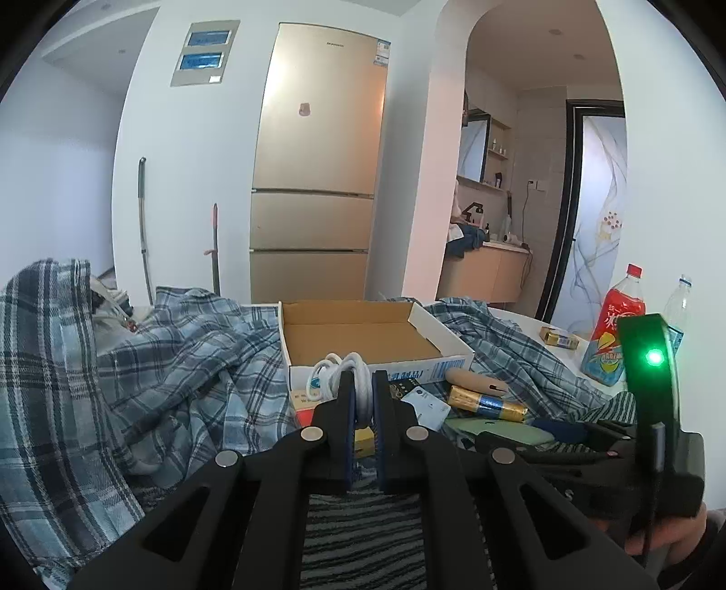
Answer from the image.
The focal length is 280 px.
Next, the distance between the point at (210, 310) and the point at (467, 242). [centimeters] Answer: 140.2 cm
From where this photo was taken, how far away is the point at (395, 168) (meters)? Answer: 1.475 m
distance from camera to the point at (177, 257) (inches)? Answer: 53.9 in
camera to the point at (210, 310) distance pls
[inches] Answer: 17.0 in
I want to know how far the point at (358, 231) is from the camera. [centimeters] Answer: 120.2 cm
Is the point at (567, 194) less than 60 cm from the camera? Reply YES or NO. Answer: NO
